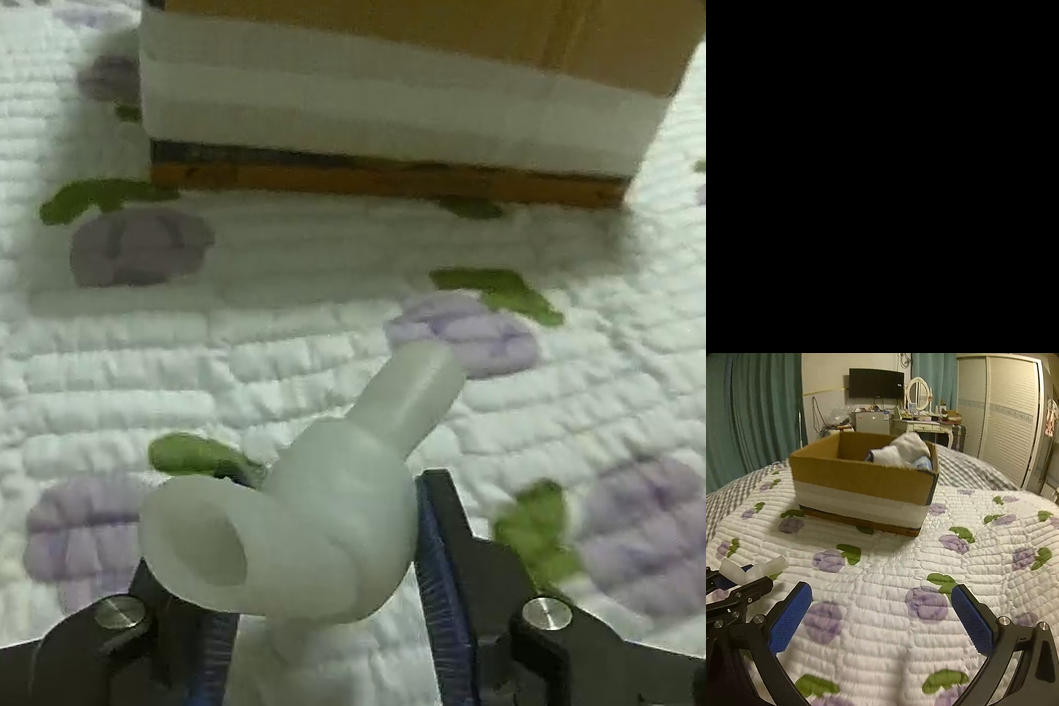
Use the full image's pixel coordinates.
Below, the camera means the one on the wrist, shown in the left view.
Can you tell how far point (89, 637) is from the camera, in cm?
7.1 centimeters.
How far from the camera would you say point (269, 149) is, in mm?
227 millimeters.
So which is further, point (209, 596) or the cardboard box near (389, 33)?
The cardboard box near (389, 33).
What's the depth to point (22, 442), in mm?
168 millimeters.
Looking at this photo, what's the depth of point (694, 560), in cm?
15.0 centimeters.
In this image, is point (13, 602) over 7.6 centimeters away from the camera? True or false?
True.
